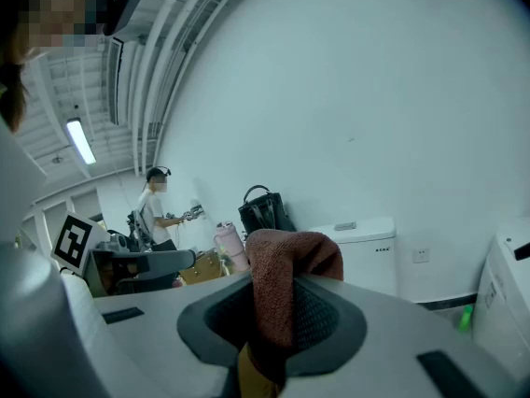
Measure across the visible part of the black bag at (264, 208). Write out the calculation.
Physical size ≈ 23.4 cm
Endpoints: (239, 211), (283, 207)
Size in the image = √((283 - 239)² + (211 - 207)²) = 44 px
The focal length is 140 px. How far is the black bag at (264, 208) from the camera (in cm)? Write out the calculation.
Depth = focal length · physical size / size in the image = 140 · 23.4 / 44 = 74.5 cm
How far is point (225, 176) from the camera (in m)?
1.149
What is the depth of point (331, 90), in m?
0.523
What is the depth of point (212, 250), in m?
0.666
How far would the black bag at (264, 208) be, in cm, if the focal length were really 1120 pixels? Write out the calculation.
Depth = focal length · physical size / size in the image = 1120 · 23.4 / 44 = 595.6 cm
